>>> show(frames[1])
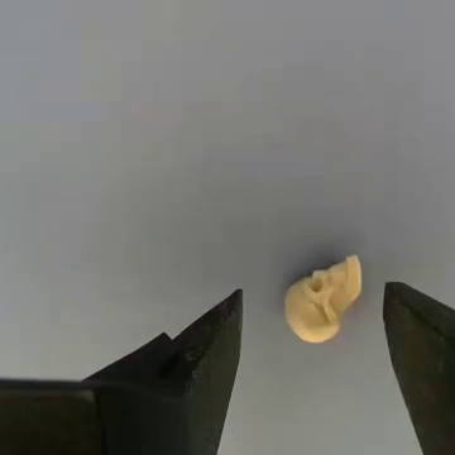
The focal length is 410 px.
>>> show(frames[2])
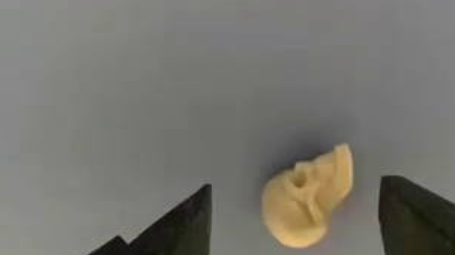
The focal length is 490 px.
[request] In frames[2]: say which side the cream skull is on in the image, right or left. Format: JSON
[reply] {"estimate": "right"}
